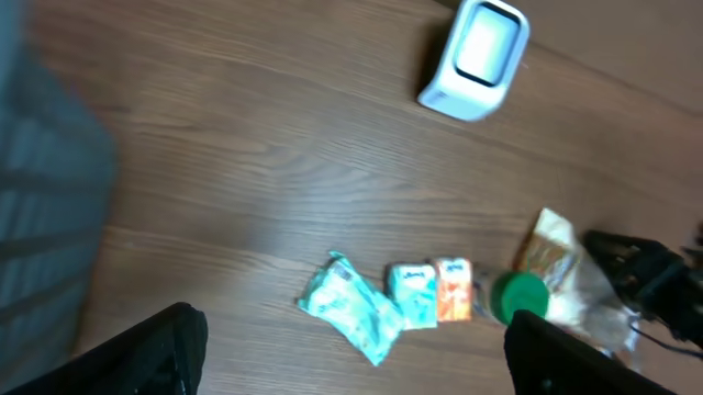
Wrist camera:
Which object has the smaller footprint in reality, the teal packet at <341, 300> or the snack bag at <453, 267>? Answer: The snack bag
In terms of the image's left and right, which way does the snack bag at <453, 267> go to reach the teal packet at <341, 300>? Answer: Left
